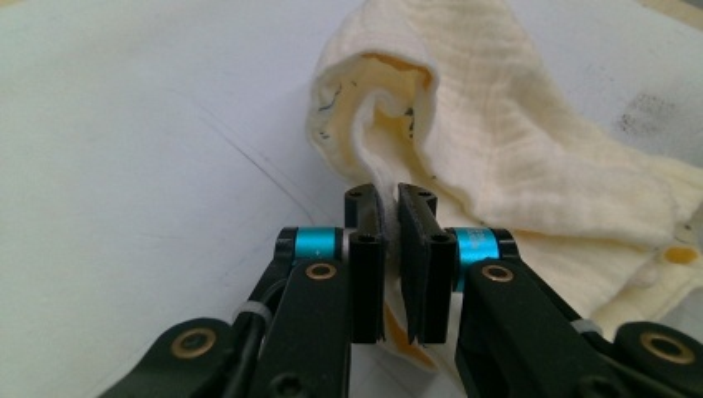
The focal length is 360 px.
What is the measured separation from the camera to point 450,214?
132mm

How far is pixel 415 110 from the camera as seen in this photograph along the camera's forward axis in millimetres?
124

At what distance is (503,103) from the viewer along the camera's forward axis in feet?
0.48

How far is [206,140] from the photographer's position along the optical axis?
0.16 m

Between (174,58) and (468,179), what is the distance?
160 millimetres

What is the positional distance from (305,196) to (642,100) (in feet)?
0.70

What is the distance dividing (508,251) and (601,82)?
0.664ft

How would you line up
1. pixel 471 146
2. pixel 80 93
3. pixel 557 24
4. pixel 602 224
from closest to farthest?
pixel 602 224 < pixel 471 146 < pixel 80 93 < pixel 557 24

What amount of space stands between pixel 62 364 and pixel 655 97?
316 millimetres

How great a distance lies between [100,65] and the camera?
0.18 metres

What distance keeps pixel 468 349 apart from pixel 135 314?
0.11 metres

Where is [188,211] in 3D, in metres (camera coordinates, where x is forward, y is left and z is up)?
(0.140, 0.064, -0.005)

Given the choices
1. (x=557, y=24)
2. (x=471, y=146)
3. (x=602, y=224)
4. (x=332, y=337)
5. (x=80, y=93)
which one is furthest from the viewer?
(x=557, y=24)

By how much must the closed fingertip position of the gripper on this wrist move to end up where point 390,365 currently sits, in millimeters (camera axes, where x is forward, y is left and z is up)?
(5, -3, -47)

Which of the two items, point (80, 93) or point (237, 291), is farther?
point (80, 93)

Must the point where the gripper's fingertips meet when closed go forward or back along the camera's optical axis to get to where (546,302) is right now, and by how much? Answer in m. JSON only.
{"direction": "back", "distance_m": 0.052}

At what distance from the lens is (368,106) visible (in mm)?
120

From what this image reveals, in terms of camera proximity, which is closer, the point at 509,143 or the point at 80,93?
the point at 509,143

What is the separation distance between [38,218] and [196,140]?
0.209 ft

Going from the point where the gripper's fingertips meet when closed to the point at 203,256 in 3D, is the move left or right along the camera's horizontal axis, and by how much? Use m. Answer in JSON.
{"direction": "left", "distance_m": 0.064}

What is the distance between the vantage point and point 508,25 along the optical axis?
13.8cm

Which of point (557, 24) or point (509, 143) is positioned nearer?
point (509, 143)

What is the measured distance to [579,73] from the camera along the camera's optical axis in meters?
0.22

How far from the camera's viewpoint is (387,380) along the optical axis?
115 mm

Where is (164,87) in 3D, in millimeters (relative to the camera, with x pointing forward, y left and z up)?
(176, 92, 55)

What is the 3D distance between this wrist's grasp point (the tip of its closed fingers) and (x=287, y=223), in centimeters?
4.6

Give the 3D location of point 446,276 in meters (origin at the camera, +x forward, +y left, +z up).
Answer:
(0.078, -0.020, -0.017)
